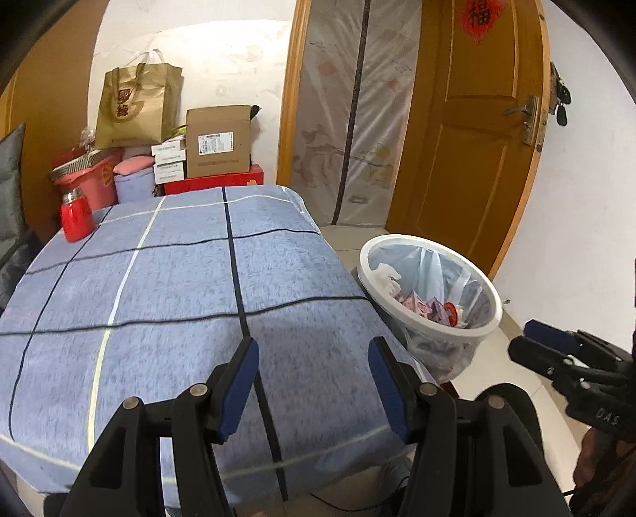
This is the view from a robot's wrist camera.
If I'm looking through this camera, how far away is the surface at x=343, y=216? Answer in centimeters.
Estimated at 162.6 centimeters.
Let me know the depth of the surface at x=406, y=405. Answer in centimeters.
Its depth is about 7.0 centimeters.
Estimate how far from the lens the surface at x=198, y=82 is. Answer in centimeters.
Roughly 68.4 centimeters.
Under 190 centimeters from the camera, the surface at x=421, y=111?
yes
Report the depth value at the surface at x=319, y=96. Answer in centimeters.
That's 108.3 centimeters.
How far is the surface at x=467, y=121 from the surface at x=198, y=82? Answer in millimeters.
That's roughly 1158 millimeters.
